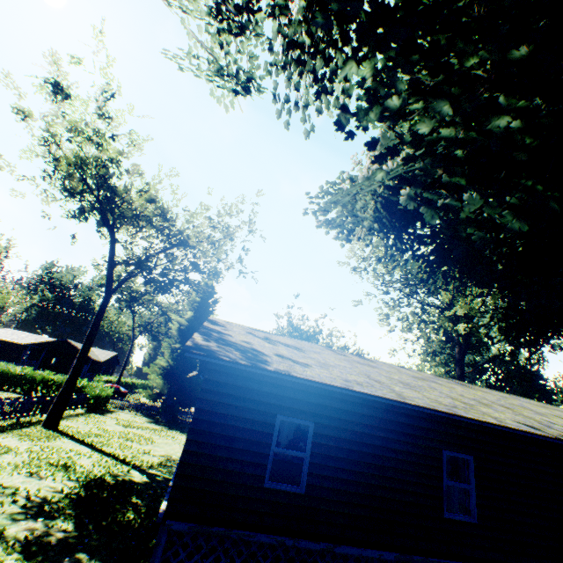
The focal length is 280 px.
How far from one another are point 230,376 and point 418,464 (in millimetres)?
5772

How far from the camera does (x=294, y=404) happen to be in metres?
7.55

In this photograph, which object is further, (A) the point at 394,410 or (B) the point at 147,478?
(B) the point at 147,478

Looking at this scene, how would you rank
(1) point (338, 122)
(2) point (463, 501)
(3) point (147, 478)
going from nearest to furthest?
(1) point (338, 122), (2) point (463, 501), (3) point (147, 478)

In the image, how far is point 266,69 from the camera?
9.73 m

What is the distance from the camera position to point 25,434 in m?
13.7

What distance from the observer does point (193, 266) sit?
20.7 meters

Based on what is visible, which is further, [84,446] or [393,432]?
[84,446]

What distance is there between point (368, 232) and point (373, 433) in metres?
8.29

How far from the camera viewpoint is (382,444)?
7758 millimetres

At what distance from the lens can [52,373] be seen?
2700cm

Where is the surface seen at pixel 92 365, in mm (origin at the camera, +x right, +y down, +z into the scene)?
(-35946, 16004, 53625)

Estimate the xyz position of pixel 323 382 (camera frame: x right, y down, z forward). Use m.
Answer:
(0.98, 2.36, 6.60)

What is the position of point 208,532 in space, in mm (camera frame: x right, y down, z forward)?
(-1575, 5451, 6109)

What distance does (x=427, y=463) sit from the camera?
25.9ft

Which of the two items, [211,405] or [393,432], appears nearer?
[211,405]

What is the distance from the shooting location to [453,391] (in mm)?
10688

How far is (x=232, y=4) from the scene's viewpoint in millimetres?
7859

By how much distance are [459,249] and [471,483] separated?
6920 mm

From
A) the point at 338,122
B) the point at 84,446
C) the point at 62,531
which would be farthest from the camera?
the point at 84,446

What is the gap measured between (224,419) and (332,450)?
297 cm

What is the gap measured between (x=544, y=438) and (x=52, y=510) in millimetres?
13406

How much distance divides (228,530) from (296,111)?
11.8m
